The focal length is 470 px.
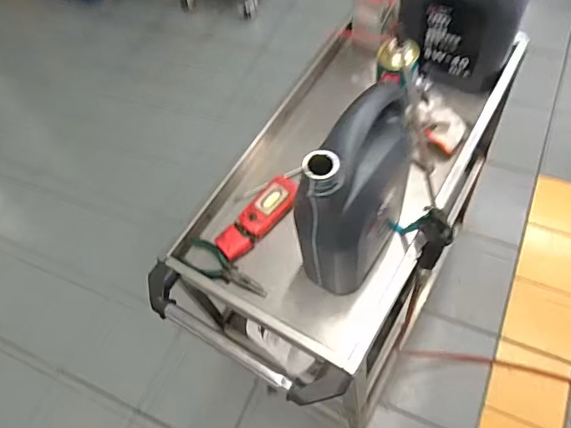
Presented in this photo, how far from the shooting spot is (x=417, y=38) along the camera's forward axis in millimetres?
884

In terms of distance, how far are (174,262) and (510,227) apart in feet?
4.484

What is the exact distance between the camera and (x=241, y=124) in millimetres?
2053

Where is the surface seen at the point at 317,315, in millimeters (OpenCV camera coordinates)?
(48, 153, 711)

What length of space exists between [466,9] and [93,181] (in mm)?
1737

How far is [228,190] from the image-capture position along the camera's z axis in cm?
85.1

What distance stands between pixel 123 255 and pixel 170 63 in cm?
101.9

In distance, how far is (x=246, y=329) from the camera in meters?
0.978

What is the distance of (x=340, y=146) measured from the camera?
532mm

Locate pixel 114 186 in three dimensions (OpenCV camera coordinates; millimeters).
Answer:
(-750, -119, 2074)

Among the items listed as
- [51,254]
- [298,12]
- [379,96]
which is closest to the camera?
[379,96]

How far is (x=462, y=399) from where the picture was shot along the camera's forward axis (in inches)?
52.38

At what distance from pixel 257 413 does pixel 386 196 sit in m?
0.976

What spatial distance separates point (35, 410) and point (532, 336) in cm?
162.2

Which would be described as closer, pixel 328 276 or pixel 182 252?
pixel 328 276

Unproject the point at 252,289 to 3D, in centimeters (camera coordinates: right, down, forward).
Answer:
(-5.3, 12.1, 75.2)

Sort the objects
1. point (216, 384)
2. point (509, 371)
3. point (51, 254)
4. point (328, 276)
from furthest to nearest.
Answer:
1. point (51, 254)
2. point (216, 384)
3. point (509, 371)
4. point (328, 276)

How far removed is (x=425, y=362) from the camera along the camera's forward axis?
138.5 cm

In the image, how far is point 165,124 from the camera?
2.197m

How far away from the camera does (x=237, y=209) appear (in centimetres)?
83.6

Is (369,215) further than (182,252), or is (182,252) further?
(182,252)

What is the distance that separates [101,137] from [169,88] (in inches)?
15.84

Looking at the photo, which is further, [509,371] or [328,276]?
[509,371]
